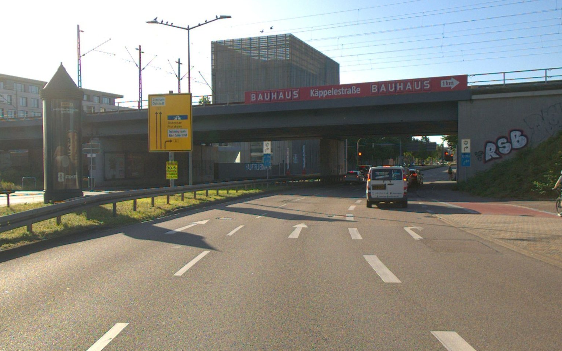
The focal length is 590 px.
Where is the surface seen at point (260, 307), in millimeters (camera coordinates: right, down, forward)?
(-241, 1516, 7157)

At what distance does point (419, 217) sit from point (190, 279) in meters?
16.1

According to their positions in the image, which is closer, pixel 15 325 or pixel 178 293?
pixel 15 325

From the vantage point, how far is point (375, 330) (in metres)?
6.22

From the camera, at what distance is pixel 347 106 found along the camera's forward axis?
46.0 m

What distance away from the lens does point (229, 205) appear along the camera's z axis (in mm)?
28935

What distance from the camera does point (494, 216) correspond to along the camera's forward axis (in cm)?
2343

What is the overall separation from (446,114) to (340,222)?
1051 inches

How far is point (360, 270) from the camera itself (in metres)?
10.2

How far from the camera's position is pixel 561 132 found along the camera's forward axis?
130 feet

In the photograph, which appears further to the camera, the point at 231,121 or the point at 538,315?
the point at 231,121

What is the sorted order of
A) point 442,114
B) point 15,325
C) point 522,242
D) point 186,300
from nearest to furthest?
point 15,325 → point 186,300 → point 522,242 → point 442,114

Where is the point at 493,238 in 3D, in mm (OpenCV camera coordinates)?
(5934, 1670, 16775)

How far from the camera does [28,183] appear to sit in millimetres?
55447

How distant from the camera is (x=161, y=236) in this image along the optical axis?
50.1 ft

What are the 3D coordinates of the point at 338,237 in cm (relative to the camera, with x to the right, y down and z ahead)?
(150, 156, 1566)

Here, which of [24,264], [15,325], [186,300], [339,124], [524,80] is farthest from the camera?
[339,124]

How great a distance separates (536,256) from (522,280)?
2.65 m

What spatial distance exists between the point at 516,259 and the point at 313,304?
610 centimetres

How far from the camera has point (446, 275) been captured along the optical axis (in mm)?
9771

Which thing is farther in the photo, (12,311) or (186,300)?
(186,300)

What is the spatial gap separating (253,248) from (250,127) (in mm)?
39617

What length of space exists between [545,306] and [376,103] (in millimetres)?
38219
